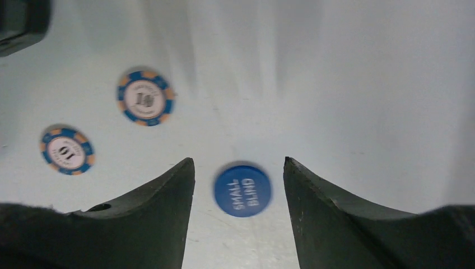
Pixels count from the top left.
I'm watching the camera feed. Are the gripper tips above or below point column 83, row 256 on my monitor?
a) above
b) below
a) above
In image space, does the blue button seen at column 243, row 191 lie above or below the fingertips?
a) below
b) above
a) below
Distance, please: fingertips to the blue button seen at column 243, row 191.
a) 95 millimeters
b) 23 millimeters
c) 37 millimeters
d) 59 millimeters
d) 59 millimeters
